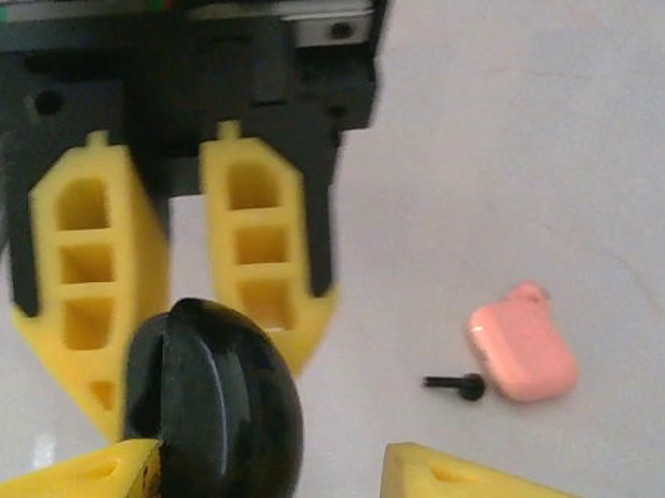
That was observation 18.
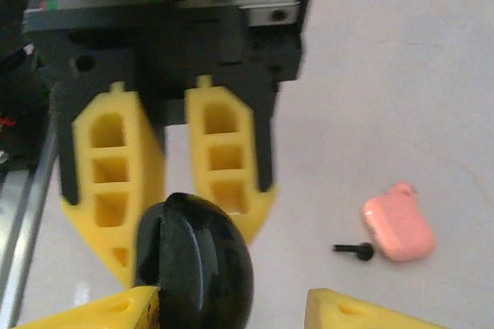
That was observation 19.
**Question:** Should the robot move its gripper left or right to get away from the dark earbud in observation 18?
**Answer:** left

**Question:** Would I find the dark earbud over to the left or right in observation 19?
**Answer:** right

